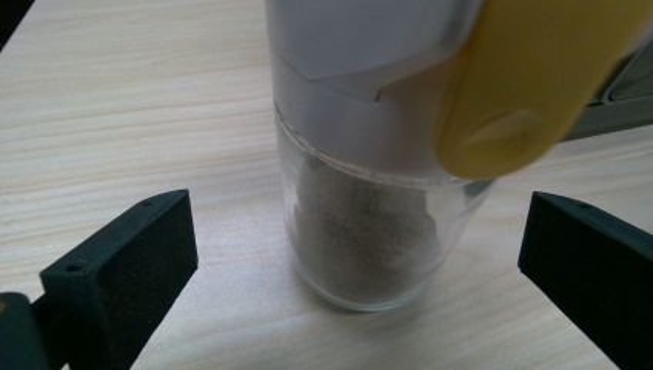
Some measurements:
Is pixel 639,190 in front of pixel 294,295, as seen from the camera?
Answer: no
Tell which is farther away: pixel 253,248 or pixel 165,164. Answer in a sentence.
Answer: Out of pixel 253,248 and pixel 165,164, the one further from the camera is pixel 165,164.
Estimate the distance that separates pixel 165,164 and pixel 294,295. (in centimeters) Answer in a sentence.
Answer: Pixel 165,164 and pixel 294,295 sit about 11.4 centimetres from each other.
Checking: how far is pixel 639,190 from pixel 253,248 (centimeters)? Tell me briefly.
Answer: Straight-line distance, pixel 639,190 to pixel 253,248: 23.7 centimetres.
